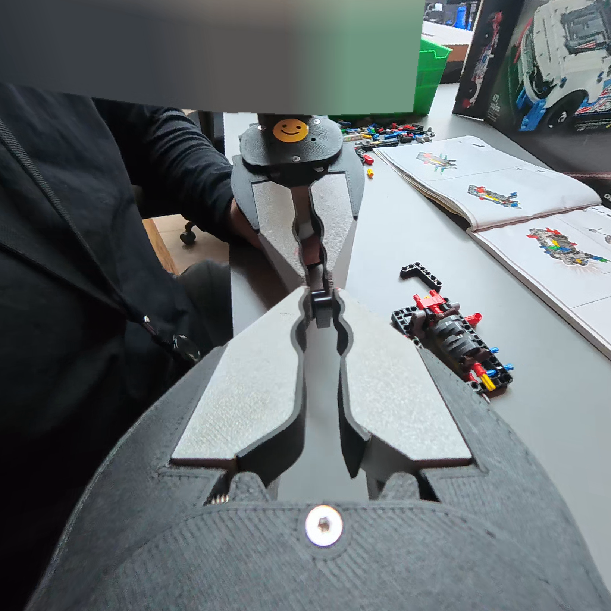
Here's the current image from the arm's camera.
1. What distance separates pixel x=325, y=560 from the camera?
1.7in
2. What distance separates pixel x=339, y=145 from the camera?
8.5in
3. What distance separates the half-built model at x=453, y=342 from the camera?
8.3in
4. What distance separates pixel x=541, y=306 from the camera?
10.4in
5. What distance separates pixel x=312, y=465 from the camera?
7.3in
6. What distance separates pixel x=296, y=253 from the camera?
7.2in
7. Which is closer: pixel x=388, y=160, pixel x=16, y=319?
Pixel x=16, y=319
